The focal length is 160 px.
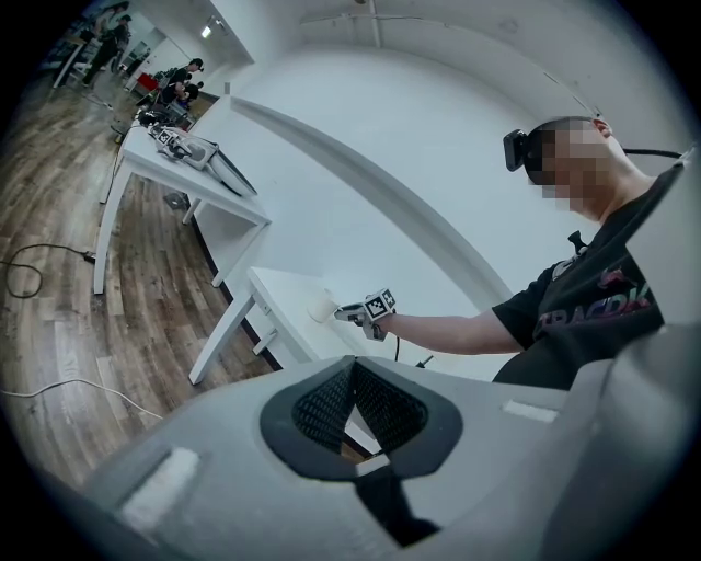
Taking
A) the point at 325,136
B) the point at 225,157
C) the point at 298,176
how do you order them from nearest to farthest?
the point at 225,157 < the point at 325,136 < the point at 298,176

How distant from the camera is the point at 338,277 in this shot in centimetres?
101.2

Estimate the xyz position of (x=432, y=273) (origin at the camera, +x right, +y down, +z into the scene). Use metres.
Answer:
(0.457, -0.010, 0.909)

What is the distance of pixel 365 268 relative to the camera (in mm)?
986

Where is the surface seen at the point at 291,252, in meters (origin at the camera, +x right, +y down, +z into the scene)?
(-0.418, -0.155, 1.088)

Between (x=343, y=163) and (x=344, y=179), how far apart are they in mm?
144

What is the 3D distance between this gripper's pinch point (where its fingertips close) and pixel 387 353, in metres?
0.85

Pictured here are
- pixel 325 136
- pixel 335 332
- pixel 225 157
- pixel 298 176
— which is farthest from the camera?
pixel 298 176

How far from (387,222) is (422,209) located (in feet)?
0.73

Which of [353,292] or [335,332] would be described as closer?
[335,332]

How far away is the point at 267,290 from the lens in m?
0.45

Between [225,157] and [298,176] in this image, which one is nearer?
[225,157]

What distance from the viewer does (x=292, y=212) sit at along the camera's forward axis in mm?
1115

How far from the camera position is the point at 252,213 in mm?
961

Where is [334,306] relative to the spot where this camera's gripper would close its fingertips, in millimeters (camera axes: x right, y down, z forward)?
(-70, 50, 436)

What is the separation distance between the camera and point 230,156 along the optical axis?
52.43 inches

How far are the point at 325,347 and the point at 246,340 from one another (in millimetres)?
954

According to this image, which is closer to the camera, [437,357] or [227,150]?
[437,357]

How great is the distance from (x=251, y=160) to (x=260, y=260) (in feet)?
3.41

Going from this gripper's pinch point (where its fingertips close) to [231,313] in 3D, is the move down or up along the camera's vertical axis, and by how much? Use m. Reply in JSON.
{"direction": "down", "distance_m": 0.080}

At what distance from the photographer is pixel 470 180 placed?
0.77 meters

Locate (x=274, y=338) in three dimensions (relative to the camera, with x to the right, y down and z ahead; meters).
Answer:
(-0.534, 0.427, 1.024)

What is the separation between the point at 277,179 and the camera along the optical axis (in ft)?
3.84

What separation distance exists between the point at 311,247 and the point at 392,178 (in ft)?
2.15

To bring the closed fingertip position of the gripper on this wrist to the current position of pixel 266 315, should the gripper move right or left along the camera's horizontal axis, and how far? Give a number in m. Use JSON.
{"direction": "left", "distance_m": 0.274}

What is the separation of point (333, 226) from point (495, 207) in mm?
986

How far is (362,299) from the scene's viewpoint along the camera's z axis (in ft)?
3.20
